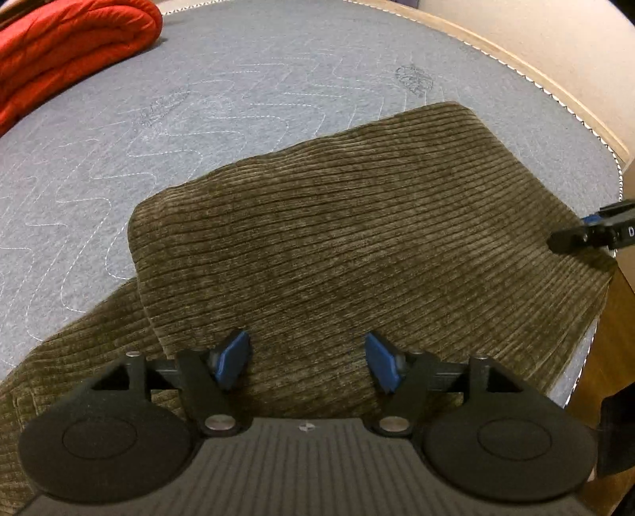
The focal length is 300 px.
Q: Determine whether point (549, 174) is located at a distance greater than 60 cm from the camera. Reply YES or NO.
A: NO
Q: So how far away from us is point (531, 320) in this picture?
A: ~13.2 cm
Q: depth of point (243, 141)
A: ~26.8 cm
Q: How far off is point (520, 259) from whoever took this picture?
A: ~15.0 cm
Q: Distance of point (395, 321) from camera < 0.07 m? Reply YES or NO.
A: NO
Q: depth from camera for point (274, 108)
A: ~30.4 cm
